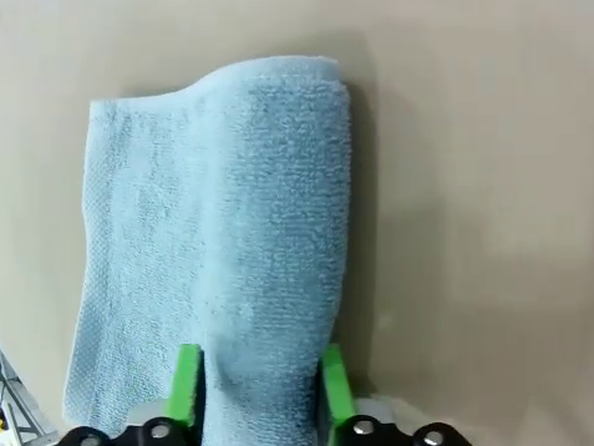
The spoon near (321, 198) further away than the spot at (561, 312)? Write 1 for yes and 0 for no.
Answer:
I don't see a spoon.
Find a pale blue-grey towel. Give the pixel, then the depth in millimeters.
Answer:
(222, 222), 133 millimeters
